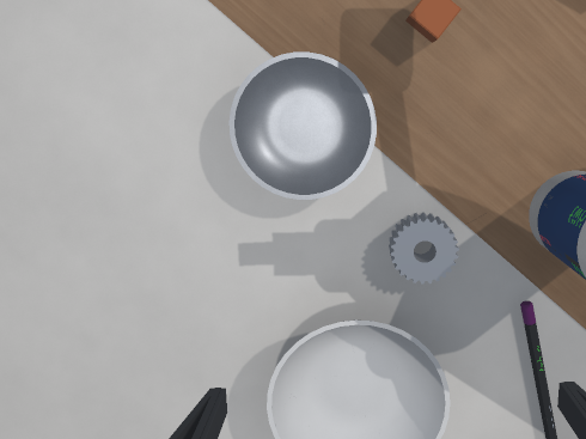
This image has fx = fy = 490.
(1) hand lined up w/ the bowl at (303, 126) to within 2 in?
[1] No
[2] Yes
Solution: 1
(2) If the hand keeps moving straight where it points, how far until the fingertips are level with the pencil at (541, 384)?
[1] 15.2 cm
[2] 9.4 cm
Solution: 1
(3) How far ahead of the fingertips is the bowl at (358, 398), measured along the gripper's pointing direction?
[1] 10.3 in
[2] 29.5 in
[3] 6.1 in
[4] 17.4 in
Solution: 3
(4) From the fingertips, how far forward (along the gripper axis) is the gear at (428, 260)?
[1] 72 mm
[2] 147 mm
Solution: 2
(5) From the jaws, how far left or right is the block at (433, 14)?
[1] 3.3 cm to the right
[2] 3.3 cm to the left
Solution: 1
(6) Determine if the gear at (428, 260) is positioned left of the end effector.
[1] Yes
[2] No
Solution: 2
